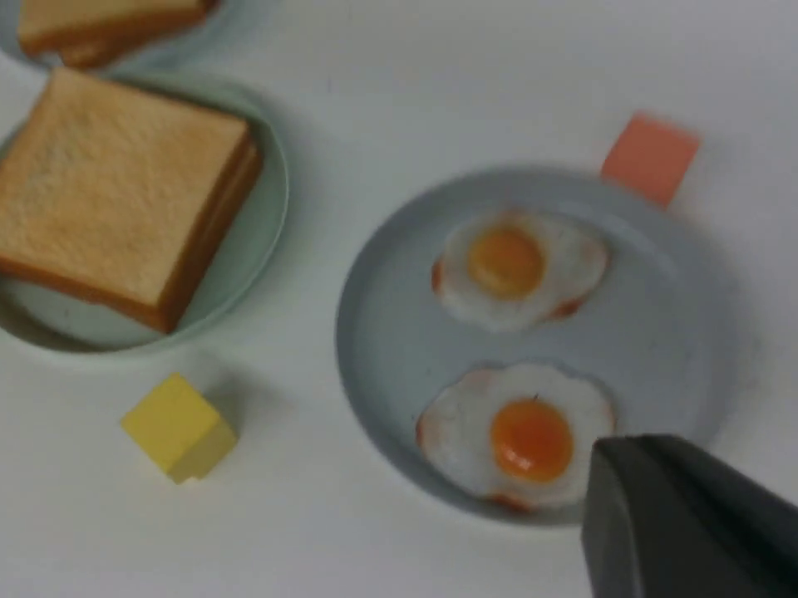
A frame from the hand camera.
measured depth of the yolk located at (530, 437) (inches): 13.6
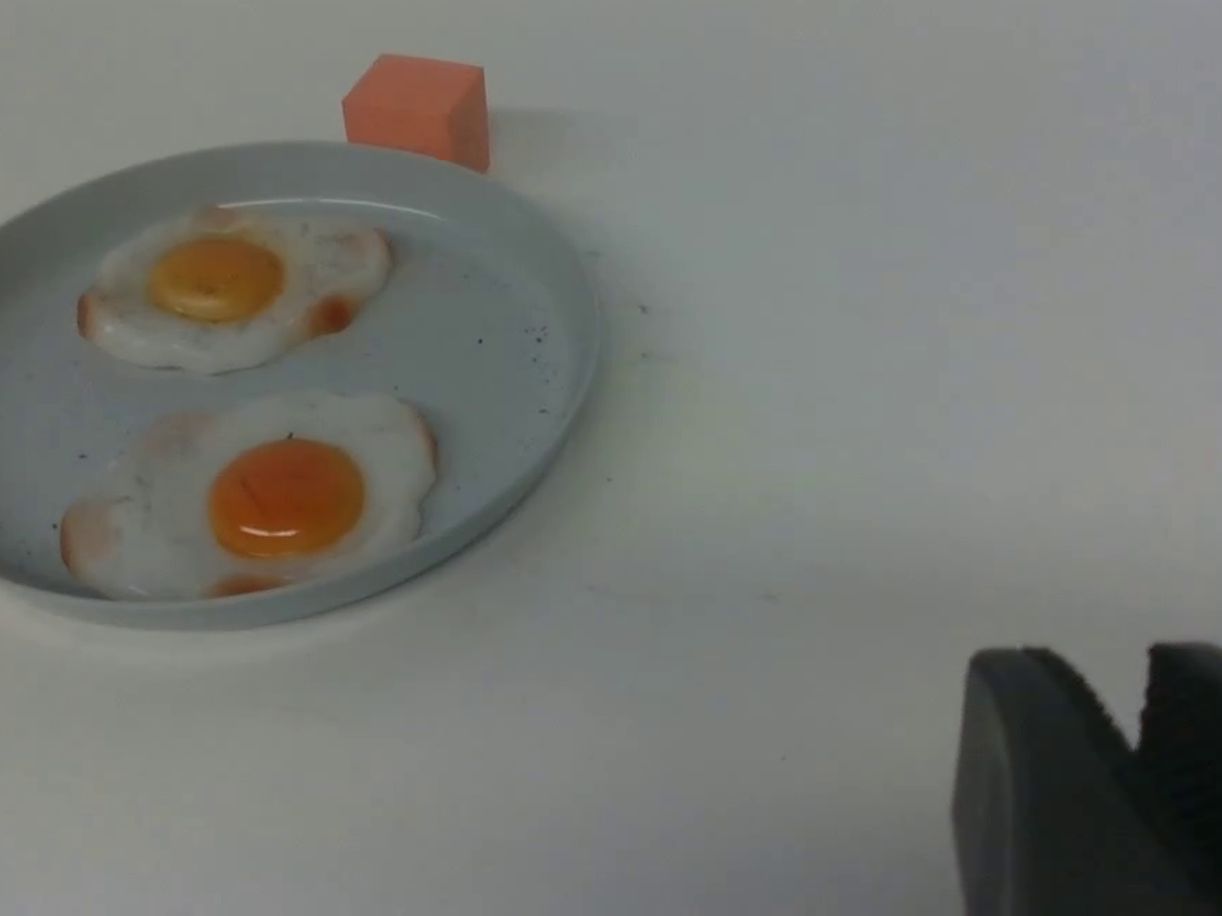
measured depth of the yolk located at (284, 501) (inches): 11.7
